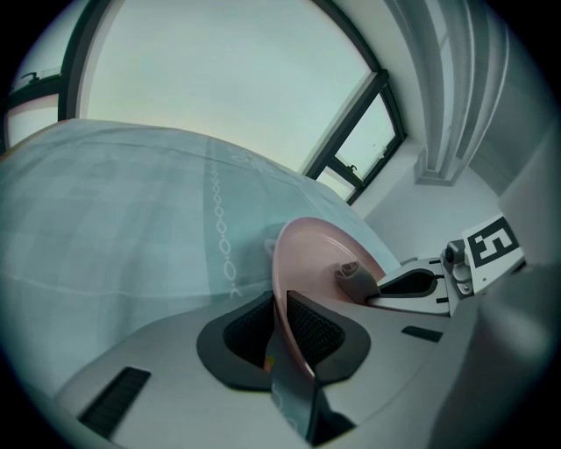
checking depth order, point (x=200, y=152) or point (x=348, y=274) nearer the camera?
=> Point (x=348, y=274).
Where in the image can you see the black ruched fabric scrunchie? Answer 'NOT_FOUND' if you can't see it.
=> NOT_FOUND
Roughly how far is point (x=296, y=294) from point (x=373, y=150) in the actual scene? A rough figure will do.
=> 1619 mm.
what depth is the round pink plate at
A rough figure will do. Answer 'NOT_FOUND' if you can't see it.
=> 182 mm.
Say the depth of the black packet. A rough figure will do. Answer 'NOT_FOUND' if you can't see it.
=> NOT_FOUND
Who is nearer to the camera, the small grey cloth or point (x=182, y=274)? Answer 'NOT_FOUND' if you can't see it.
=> Point (x=182, y=274).
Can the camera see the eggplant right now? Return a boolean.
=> False
